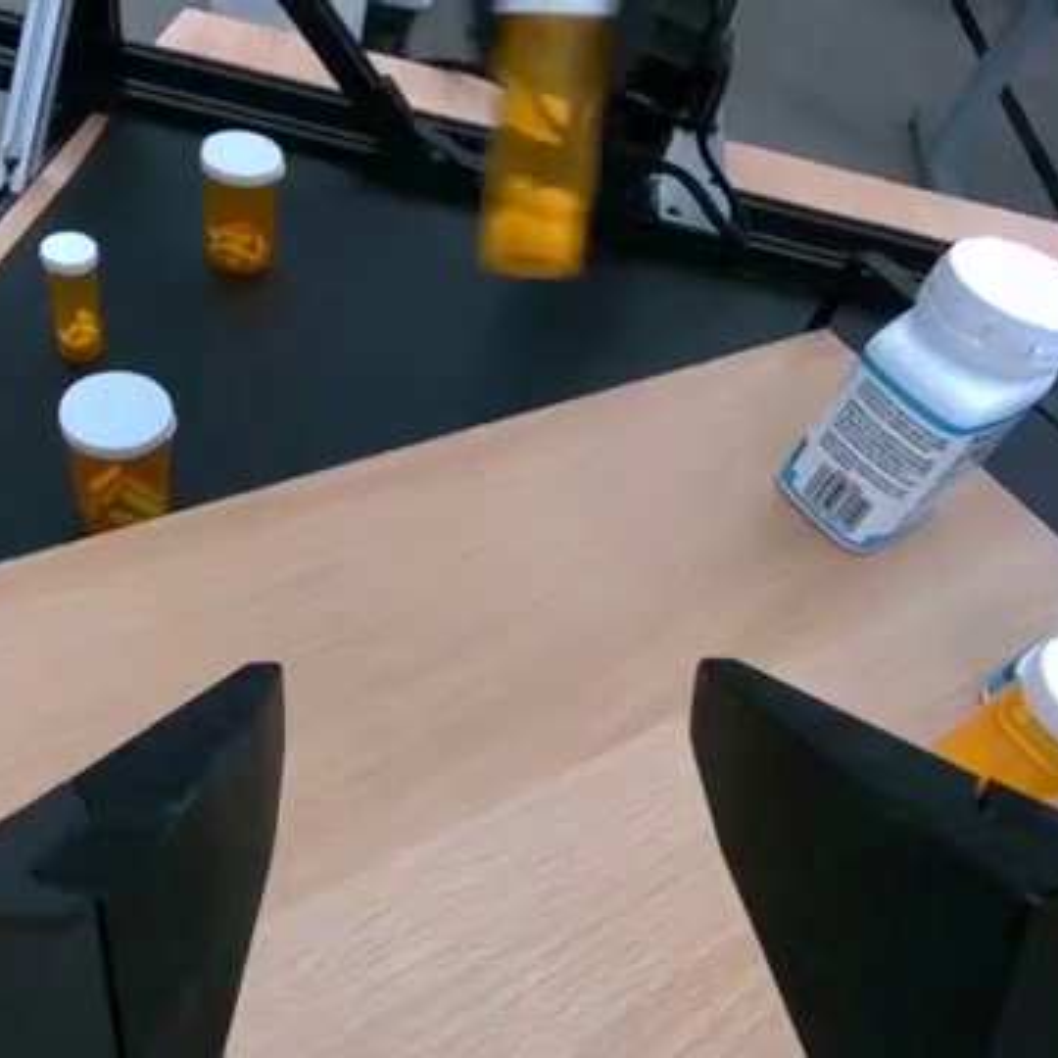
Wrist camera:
On a mirror-reversed display of this view, which side of the small round white bottle cap at x=113, y=409 would the white-capped bottle at x=956, y=368 show up on, right or left?

Left.

In 'the white-capped bottle at x=956, y=368 is ___ the camera than the small round white bottle cap at x=113, y=409', which phrase, closer to or farther from, would make the sentence wrong?

Farther from.

Should the photographer's focus distance for the small round white bottle cap at x=113, y=409 be set farther or nearer compared with that for the white-capped bottle at x=956, y=368?

Farther.

If each half of the frame held a separate inventory, which half's inventory, left or right, would contain the white-capped bottle at x=956, y=368?

Right.

